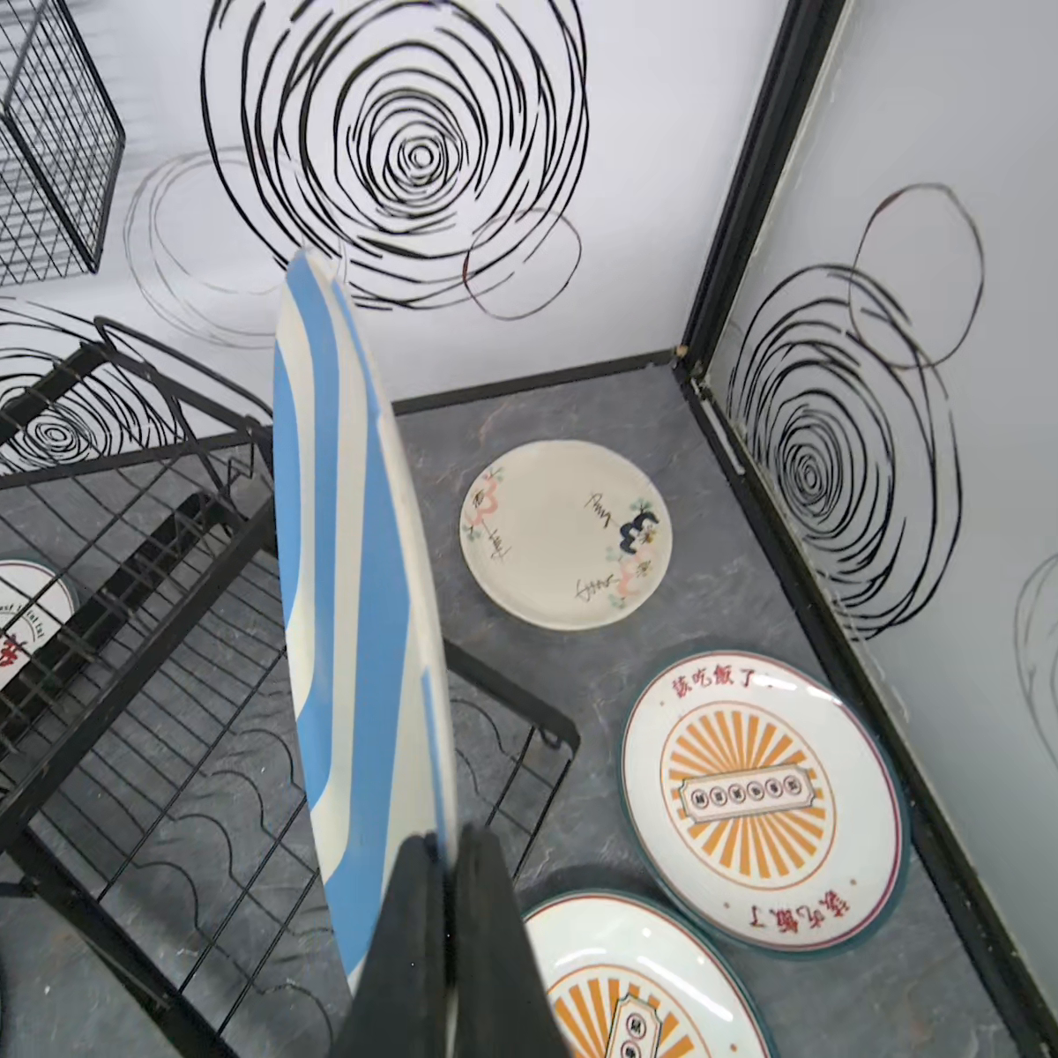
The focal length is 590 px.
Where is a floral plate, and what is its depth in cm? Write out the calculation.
Position in the image: (566, 536)
Endpoints: (458, 535), (672, 535)
Span in the image = 672 − 458 = 214 px
True span ≈ 19.8 cm
Depth = focal length × true span / span in the image = 590 × 19.8 / 214 = 54.6 cm
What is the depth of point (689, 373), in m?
0.711
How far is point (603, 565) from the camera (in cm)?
54.9
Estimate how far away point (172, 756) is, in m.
0.500
